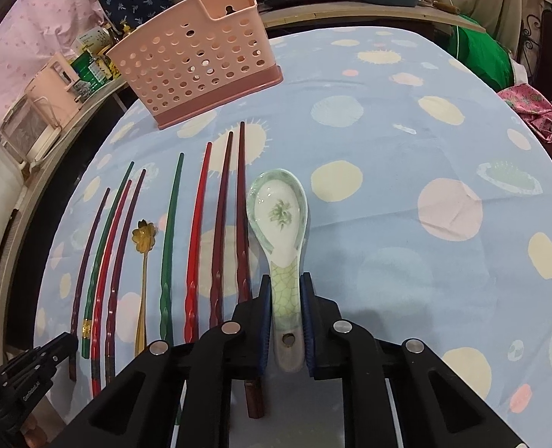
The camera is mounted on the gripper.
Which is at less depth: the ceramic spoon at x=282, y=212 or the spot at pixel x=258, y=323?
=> Comparing the ceramic spoon at x=282, y=212 and the spot at pixel x=258, y=323, the smaller distance from the camera belongs to the spot at pixel x=258, y=323.
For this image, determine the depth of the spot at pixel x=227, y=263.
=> The camera is separated from the spot at pixel x=227, y=263 by 14.8 cm.
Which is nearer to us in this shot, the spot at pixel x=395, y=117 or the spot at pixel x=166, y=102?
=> Between the spot at pixel x=395, y=117 and the spot at pixel x=166, y=102, the one closer to the camera is the spot at pixel x=395, y=117.
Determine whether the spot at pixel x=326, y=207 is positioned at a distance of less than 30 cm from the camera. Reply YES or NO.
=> YES
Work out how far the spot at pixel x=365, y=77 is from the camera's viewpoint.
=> From where the picture was taken, the spot at pixel x=365, y=77 is about 21.3 cm away.
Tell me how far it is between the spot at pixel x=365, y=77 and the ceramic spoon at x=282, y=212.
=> The vector from the spot at pixel x=365, y=77 to the ceramic spoon at x=282, y=212 has a length of 19.6 cm.
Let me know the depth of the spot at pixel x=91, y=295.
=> The camera sees the spot at pixel x=91, y=295 at a depth of 17.4 cm.
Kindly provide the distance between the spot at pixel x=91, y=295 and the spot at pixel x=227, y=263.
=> From the spot at pixel x=91, y=295 to the spot at pixel x=227, y=263 it is 16.3 cm.
